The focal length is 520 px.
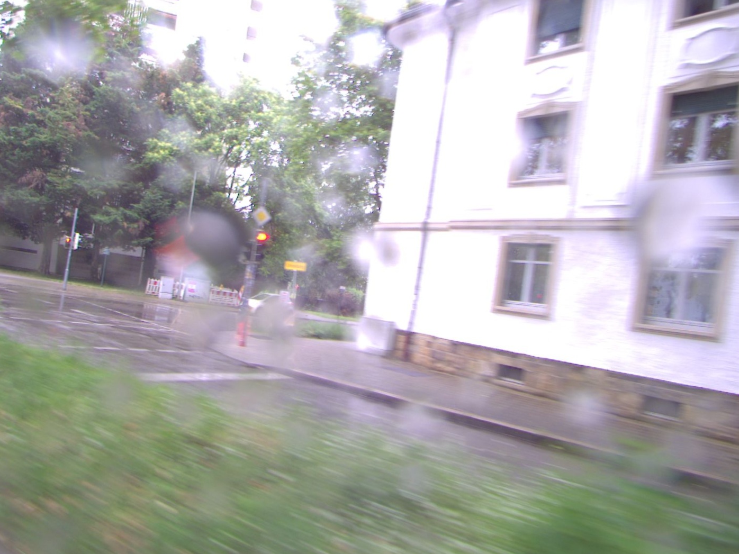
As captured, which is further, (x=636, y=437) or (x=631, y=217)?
(x=631, y=217)

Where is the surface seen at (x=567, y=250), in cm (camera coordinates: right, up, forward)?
(436, 56, 1199)

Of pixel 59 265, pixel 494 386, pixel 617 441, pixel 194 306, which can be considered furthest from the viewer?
pixel 59 265

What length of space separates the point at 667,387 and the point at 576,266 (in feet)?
9.63

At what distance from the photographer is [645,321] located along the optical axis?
10.9 metres

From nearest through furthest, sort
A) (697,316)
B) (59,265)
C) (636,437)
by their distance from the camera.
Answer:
(636,437)
(697,316)
(59,265)

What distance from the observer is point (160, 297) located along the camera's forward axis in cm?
3240

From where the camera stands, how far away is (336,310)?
2210 inches

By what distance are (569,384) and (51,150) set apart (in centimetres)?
3277

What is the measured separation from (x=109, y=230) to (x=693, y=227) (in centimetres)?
3210

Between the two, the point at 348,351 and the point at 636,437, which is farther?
the point at 348,351

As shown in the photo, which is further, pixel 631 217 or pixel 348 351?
pixel 348 351

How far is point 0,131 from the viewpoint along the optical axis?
3202 cm

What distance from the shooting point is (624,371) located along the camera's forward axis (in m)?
10.9

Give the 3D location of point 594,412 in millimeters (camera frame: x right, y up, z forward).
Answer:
(4521, -2652, 10871)

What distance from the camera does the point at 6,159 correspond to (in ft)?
104

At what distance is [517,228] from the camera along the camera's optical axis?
1284 centimetres

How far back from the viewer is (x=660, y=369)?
34.4ft

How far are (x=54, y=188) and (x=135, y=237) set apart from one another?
5.75m

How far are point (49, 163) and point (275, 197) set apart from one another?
1545 cm

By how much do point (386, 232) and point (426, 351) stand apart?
3.82 m

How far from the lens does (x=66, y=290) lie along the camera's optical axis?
1098 inches

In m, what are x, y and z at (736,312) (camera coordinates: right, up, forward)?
(6.51, -0.63, 9.83)
